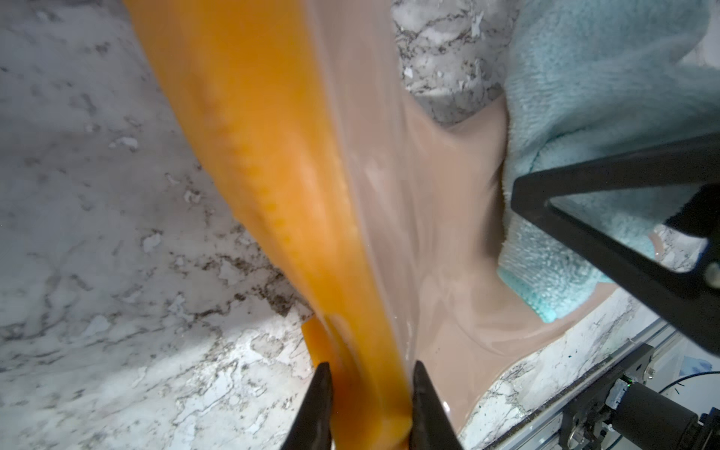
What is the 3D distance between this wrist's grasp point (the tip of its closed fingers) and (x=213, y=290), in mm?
68

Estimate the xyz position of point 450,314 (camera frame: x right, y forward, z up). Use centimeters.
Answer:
(5.4, 15.7, -4.9)

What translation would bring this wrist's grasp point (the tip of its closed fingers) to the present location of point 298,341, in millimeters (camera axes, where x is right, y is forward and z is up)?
(-32, 31, -2)

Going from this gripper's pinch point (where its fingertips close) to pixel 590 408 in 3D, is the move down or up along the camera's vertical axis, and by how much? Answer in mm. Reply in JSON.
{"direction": "down", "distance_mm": 142}

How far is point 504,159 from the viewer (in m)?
0.14

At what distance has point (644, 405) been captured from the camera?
0.934 ft

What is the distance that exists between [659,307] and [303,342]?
14.3cm

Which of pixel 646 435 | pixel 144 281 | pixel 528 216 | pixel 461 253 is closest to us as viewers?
pixel 144 281

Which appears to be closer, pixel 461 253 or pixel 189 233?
pixel 189 233

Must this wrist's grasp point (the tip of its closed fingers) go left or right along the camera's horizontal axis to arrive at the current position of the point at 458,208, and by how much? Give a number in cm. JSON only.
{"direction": "right", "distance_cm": 5.3}

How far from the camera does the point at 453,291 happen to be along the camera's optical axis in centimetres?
15.3

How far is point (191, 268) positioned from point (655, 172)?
6.56 inches

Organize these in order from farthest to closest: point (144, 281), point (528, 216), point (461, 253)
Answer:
1. point (461, 253)
2. point (528, 216)
3. point (144, 281)

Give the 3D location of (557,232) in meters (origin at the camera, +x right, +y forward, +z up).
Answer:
(0.086, 0.111, -0.001)

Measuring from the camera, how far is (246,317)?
0.11 metres

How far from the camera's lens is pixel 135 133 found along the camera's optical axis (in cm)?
8.5

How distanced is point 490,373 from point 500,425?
0.07 metres

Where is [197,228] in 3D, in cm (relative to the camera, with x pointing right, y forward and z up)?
(-6.5, 9.8, 0.0)

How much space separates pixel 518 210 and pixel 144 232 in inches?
6.26

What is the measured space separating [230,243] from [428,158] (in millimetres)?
99

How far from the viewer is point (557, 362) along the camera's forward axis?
10.18 inches

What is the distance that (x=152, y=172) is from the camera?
0.09m

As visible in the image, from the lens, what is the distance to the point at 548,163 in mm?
122

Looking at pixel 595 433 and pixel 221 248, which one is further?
pixel 595 433

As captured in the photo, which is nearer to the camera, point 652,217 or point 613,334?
point 652,217

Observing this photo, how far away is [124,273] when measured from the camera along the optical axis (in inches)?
3.59

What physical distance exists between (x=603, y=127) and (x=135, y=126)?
7.26 inches
